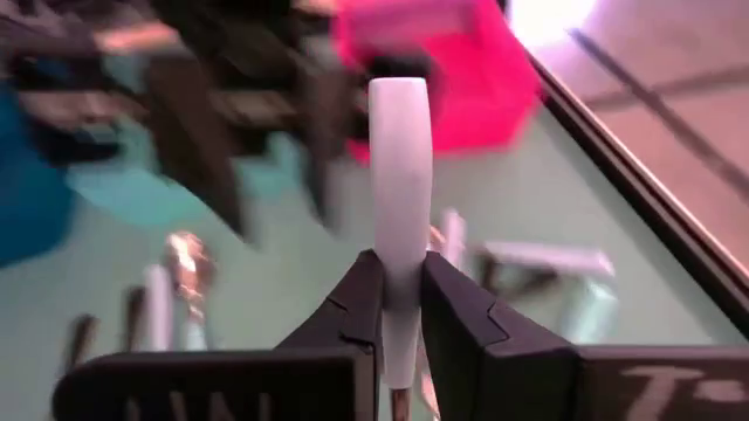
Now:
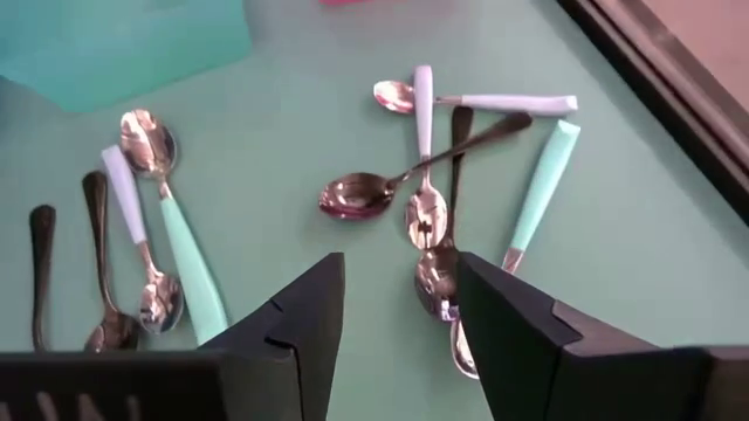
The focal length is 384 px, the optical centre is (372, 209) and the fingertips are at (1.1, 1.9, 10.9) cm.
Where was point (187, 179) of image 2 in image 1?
[219, 305]
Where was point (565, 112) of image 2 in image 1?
[595, 269]
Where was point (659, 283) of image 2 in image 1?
out of view
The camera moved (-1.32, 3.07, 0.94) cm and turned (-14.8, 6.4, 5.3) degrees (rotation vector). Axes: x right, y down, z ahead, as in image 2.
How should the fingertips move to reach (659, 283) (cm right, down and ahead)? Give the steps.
Same point in image 1: out of view, so can't triangulate
Estimated depth ≈ 24.2 cm
Right of the camera ≈ 18.4 cm
Down from the camera ≈ 4.8 cm
From the fingertips = (right, down, depth) - fingertips = (18.4, 4.8, 24.2) - (1.1, 1.9, 10.9) = (17.3, 2.9, 13.3) cm
Between the fingers? no
